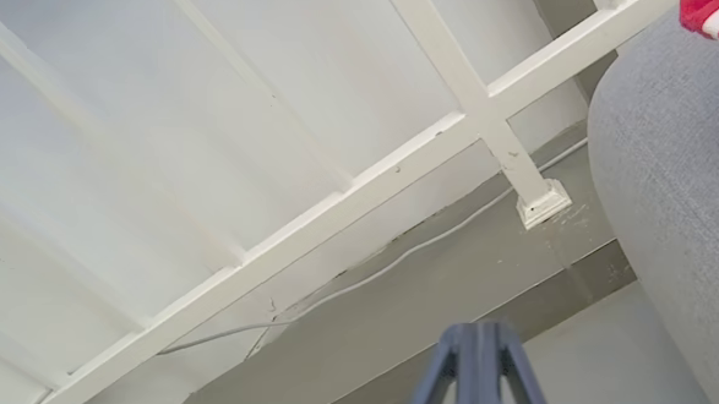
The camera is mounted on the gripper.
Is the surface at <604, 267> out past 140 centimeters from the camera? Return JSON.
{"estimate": false}
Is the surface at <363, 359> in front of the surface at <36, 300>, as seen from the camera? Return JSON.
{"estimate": true}
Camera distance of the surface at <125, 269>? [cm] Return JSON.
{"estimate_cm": 109.6}
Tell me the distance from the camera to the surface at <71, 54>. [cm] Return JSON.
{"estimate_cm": 98.9}
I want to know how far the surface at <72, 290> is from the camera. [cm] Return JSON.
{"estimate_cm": 103.2}
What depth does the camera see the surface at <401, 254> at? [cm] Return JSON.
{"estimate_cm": 99.4}
